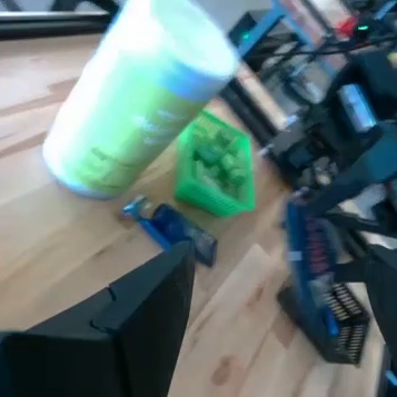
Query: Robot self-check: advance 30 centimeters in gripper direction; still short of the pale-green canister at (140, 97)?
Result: no
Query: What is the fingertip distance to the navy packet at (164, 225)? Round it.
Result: 35 centimeters
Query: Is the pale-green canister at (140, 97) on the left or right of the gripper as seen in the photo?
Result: left
